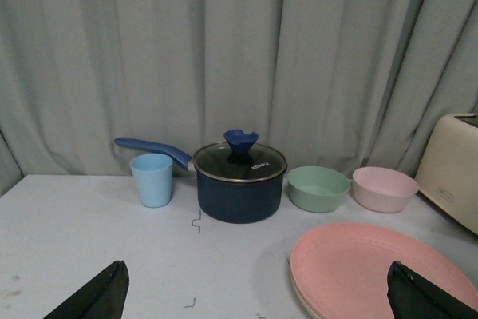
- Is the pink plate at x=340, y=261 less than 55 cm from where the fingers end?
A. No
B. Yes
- B
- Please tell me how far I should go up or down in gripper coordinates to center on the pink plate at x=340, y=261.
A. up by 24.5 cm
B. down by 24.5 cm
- B
